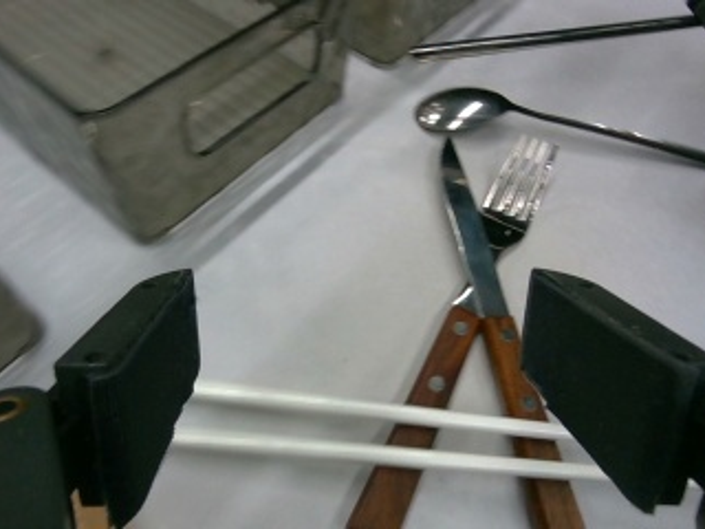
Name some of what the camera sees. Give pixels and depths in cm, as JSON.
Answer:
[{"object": "wooden-handled knife", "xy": [474, 234], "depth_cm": 22.7}, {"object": "spoon", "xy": [457, 113], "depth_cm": 27.6}]

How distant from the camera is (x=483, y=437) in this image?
7.27 inches

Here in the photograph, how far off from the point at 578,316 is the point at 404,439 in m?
0.104

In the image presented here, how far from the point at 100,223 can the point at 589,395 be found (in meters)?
0.211

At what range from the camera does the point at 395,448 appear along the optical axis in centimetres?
16.7

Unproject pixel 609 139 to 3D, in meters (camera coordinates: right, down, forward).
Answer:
(0.149, -0.072, 0.286)

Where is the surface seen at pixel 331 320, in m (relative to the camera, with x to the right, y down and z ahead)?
(-0.009, 0.024, 0.205)

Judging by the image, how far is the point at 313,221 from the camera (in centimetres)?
23.2

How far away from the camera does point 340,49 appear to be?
0.246m

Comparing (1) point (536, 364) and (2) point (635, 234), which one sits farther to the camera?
(2) point (635, 234)

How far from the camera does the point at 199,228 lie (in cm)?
22.2

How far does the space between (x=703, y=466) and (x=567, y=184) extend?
216 millimetres

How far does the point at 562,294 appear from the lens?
90 millimetres

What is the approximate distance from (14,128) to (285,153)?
0.433 feet

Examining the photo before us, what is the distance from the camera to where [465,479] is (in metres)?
0.176

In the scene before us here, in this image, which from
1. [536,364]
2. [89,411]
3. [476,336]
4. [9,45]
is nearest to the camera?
[89,411]

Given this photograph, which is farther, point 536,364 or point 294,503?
point 294,503

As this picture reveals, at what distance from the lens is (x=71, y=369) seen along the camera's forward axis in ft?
0.204
